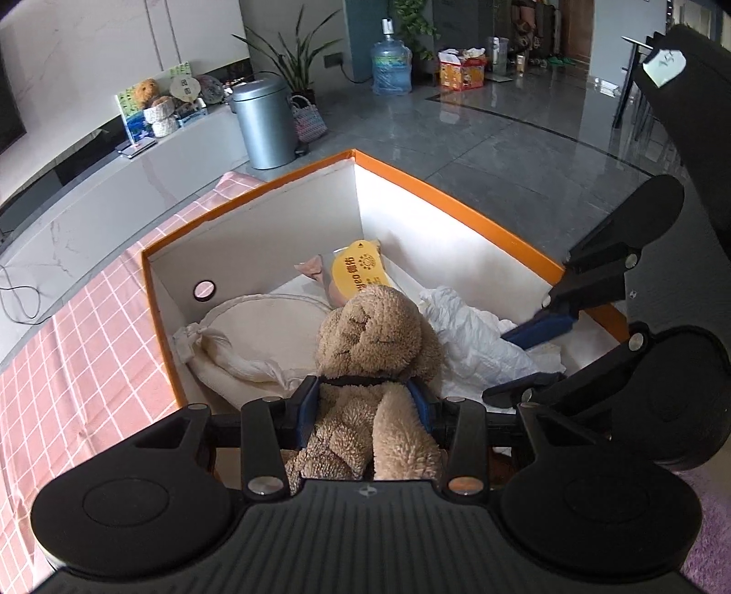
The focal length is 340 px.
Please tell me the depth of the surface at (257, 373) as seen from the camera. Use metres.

About 0.218m

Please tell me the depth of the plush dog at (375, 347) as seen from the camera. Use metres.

About 0.143m

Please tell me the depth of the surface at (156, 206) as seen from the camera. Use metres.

About 1.226m

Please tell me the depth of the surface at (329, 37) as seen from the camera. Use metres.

About 1.622m

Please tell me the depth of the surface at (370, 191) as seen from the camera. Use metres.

About 0.324m

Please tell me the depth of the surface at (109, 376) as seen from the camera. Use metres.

About 0.277m

